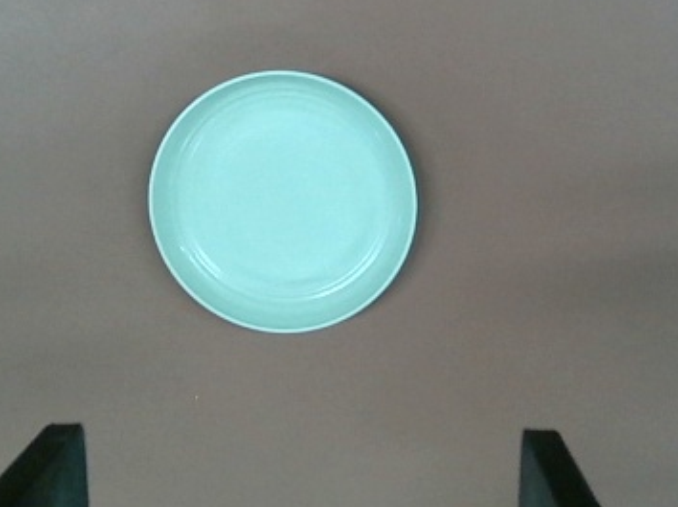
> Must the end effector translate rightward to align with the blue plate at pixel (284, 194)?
no
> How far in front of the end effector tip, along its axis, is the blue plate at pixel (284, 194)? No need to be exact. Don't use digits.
forty-one centimetres
